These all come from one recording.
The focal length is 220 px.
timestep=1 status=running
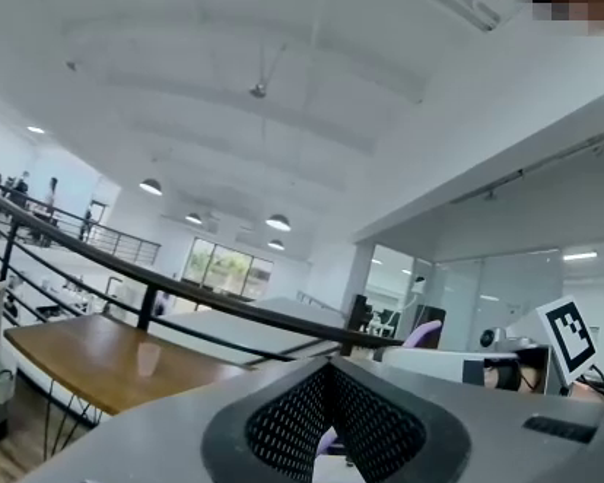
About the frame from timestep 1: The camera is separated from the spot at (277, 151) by 4.70 m.
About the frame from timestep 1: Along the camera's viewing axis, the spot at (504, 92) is 0.93 m out.
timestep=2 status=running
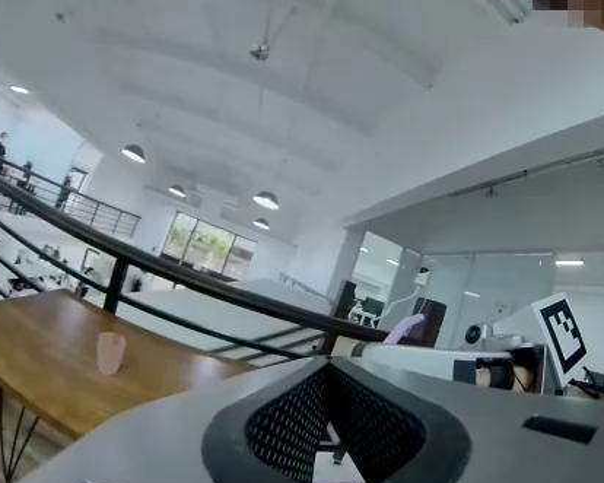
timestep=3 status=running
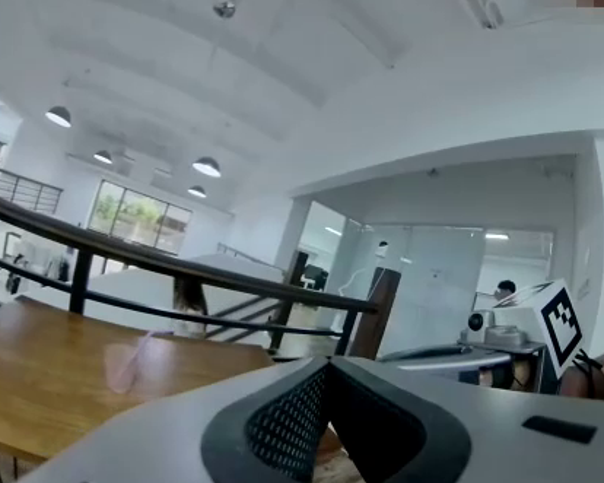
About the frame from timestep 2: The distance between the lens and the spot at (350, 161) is 4.30 m.
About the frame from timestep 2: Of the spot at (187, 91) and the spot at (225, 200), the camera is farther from the spot at (225, 200).
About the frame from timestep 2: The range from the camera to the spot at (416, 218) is 3.59 m.
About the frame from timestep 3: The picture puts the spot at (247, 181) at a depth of 6.26 m.
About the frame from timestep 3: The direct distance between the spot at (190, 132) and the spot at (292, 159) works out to 3.37 m.
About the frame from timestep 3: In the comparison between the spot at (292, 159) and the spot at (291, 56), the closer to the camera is the spot at (291, 56).
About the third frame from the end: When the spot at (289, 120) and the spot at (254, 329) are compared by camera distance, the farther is the spot at (289, 120).
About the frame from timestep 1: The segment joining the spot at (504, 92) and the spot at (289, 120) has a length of 3.41 m.
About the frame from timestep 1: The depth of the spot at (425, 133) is 1.95 m.
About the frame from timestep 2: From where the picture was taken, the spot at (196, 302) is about 2.49 m away.
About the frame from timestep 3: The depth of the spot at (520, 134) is 0.86 m.
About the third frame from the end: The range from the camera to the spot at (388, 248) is 4.28 m.
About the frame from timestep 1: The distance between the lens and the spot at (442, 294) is 3.68 m.
